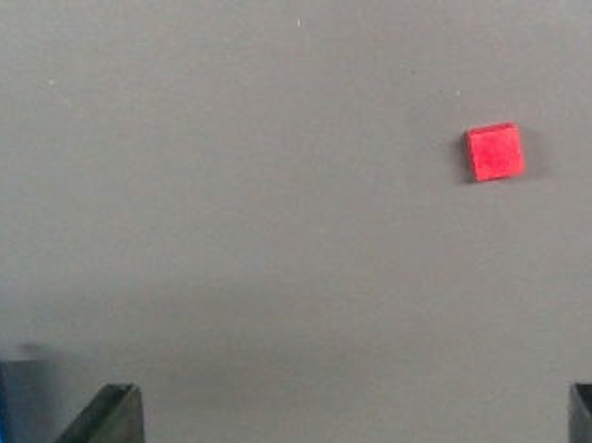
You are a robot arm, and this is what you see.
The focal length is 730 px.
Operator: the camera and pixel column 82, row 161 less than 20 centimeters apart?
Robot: No
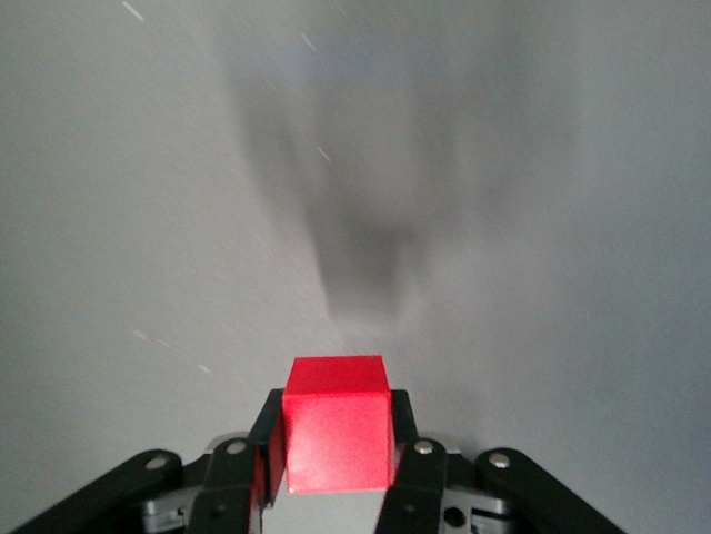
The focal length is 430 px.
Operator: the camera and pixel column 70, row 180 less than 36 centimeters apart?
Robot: Yes
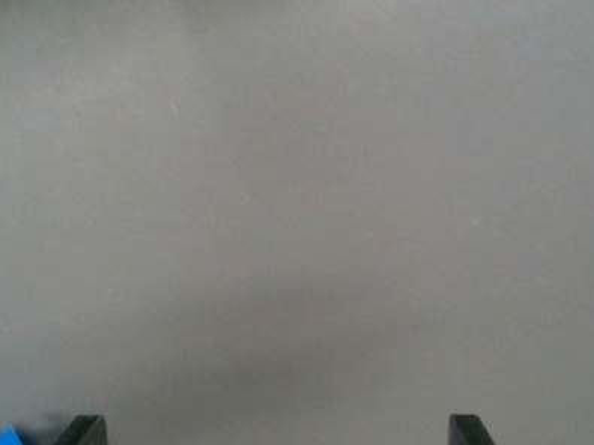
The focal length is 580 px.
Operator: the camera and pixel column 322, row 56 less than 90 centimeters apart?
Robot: Yes
